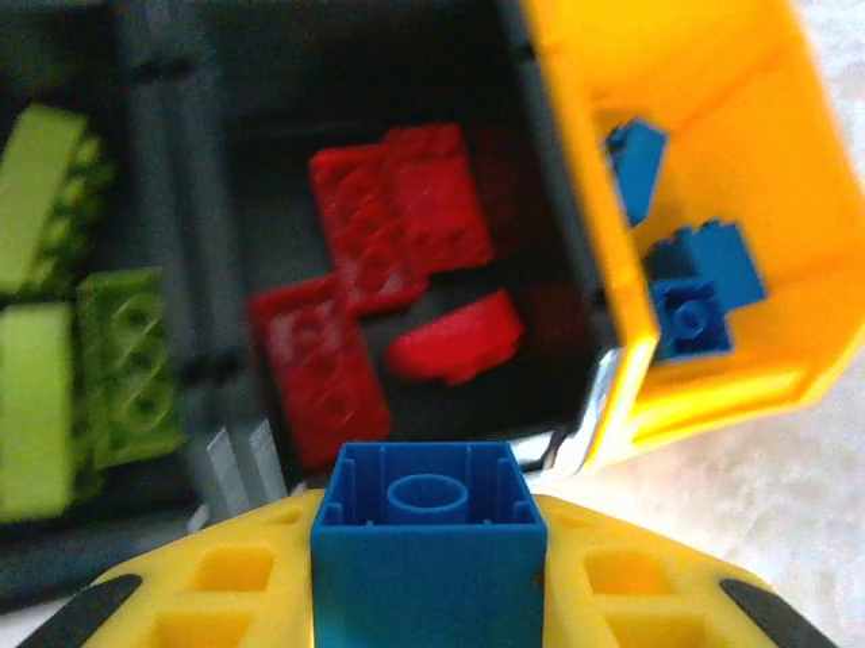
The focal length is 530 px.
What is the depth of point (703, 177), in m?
0.261
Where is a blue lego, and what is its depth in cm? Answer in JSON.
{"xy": [427, 539], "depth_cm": 6.6}
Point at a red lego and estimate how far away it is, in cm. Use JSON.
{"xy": [469, 340], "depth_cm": 20.0}
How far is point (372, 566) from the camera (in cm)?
6.7
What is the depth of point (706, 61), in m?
0.247
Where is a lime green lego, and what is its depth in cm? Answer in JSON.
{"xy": [130, 390], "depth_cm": 18.3}
